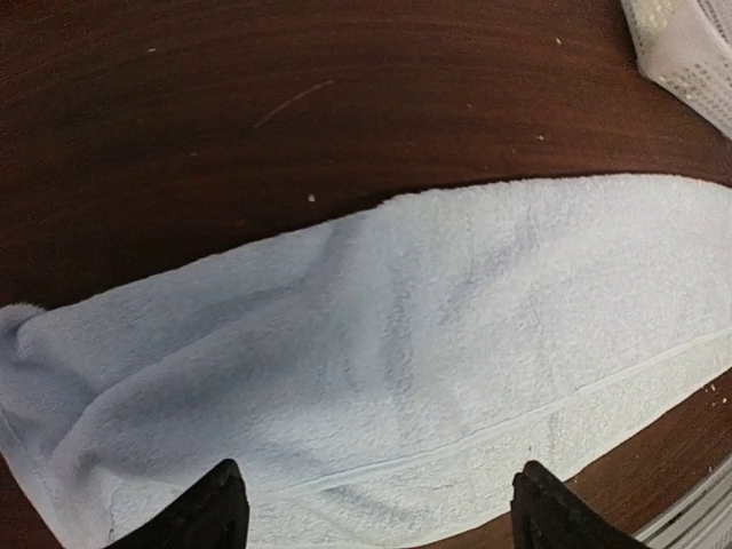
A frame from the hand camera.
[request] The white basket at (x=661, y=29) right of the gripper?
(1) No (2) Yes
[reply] 2
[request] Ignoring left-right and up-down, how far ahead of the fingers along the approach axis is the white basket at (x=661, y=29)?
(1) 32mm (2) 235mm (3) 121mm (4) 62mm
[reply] 2
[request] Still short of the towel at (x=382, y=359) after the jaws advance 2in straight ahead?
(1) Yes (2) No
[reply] 1
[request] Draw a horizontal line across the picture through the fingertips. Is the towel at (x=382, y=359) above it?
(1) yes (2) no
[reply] 1
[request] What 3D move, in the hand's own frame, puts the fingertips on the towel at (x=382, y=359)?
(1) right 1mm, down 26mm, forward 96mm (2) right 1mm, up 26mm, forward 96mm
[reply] 1
